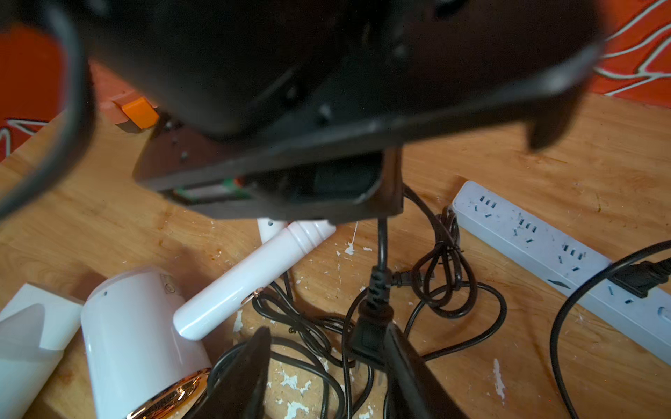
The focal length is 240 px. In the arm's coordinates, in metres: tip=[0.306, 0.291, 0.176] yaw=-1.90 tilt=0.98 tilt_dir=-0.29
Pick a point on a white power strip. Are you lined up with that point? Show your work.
White power strip: pixel (539, 248)
Where the gripper would land if it went straight down: (340, 344)
Gap right in the image ~ 0.207 m
Gap up in the image ~ 0.081 m
Image right, in the arm's axes = (cos(yaw), sin(yaw)) = (cos(-1.90), sin(-1.90)) = (-0.323, -0.946)
Image up, in the arm's axes = (-sin(yaw), cos(yaw)) = (0.946, -0.323)
Move = gap right * image right + gap up * image up = 0.207 * (-0.323, -0.946) + 0.081 * (0.946, -0.323) = (0.010, -0.222) m
New position = tip + move = (0.306, 0.291) + (0.010, -0.222) = (0.316, 0.069) m
Length of the move = sqrt(0.010**2 + (-0.222)**2) = 0.222 m
Lined up (within 0.02 m)? 0.222 >= 0.02, so no
